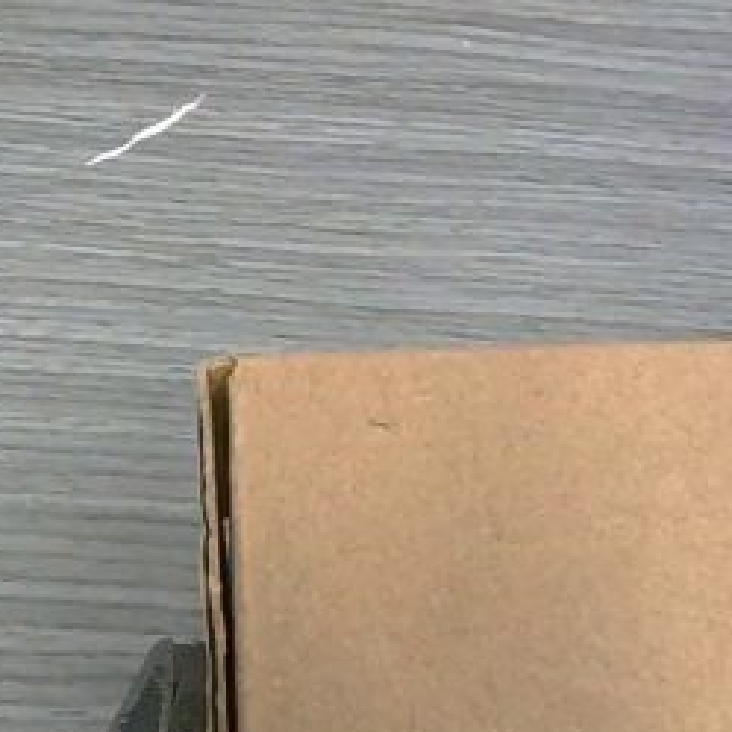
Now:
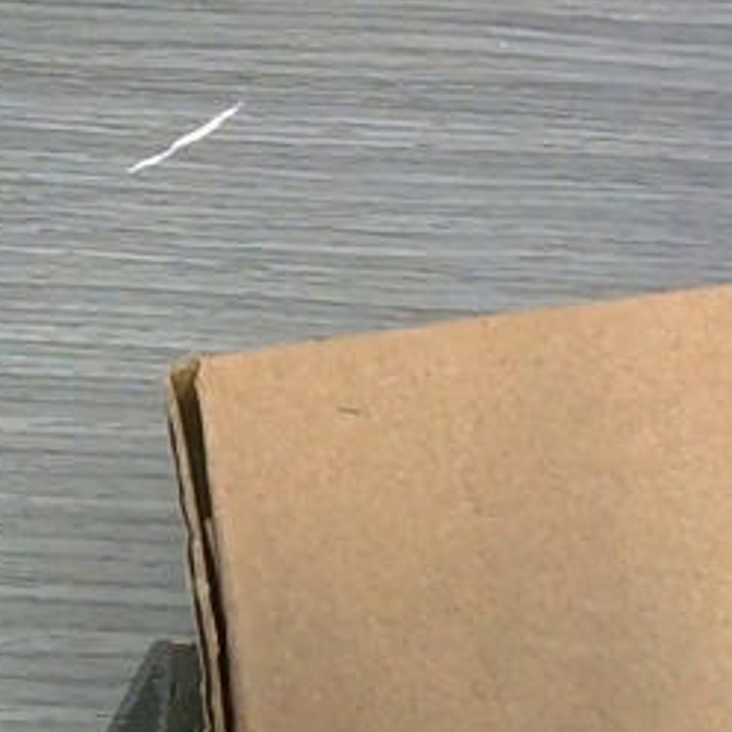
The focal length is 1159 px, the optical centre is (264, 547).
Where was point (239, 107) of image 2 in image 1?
[200, 101]
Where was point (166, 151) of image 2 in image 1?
[126, 144]
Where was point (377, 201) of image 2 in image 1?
[339, 198]
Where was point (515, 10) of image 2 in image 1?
[478, 9]
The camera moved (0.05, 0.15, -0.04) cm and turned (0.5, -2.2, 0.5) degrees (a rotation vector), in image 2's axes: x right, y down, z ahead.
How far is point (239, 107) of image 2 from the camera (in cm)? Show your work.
Match in image 1: (200, 101)
Lens distortion: small
Corrected for the turn = (200, 101) rotated by (-0.5, 2.2, -0.5) degrees = (241, 114)
Disparity in y = 114 - 107 = 7 px, too small to triangulate
Estimated depth ~ 21.9 cm
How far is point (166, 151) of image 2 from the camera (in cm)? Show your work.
Match in image 1: (126, 144)
Lens distortion: small
Corrected for the turn = (126, 144) rotated by (-0.5, 2.2, -0.5) degrees = (168, 158)
Disparity in y = 158 - 151 = 7 px, too small to triangulate
Estimated depth ~ 21.6 cm
